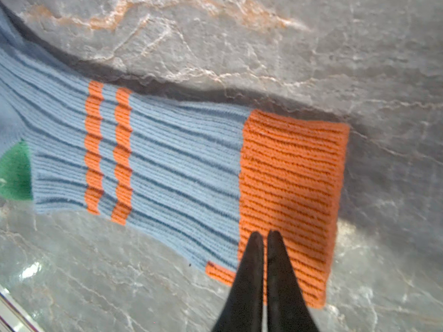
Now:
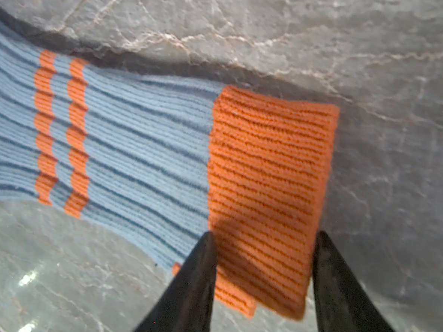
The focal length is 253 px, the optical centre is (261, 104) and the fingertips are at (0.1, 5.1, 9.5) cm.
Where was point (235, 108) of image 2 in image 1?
[262, 129]
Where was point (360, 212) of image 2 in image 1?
[370, 229]
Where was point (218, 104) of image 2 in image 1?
[247, 126]
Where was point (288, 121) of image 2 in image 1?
[307, 139]
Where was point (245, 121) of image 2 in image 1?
[270, 140]
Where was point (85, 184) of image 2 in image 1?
[129, 195]
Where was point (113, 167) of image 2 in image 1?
[154, 180]
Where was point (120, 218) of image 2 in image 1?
[160, 223]
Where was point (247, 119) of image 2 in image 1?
[272, 138]
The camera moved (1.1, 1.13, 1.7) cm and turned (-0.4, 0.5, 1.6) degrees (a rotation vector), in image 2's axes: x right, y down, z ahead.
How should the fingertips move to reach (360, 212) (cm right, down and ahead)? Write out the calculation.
Same point in image 1: (370, 229)
Lens distortion: small, but non-square pixels can throw off triangulation
Depth by eye ≈ 8.9 cm
Right of the camera ≈ 3.5 cm
Down from the camera ≈ 3.6 cm
Offset = (right, down, depth) - fingertips = (3.5, 3.6, 8.9) - (0.1, 5.1, 9.5) = (3.4, -1.5, -0.6) cm
Is that point where the fingertips would close? maybe
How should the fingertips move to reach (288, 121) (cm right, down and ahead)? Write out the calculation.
Same point in image 1: (307, 139)
Lens distortion: small, but non-square pixels can throw off triangulation
Depth by eye ≈ 8.3 cm
Right of the camera = (x - centre x) * depth / focal length = (288 - 261) * 8.3 / 253 = 0.9 cm
Down from the camera = (y - centre y) * depth / focal length = (121 - 104) * 8.3 / 253 = 0.6 cm
Offset = (right, down, depth) - fingertips = (0.9, 0.6, 8.3) - (0.1, 5.1, 9.5) = (0.8, -4.5, -1.2) cm
Is that point where the fingertips would close? no
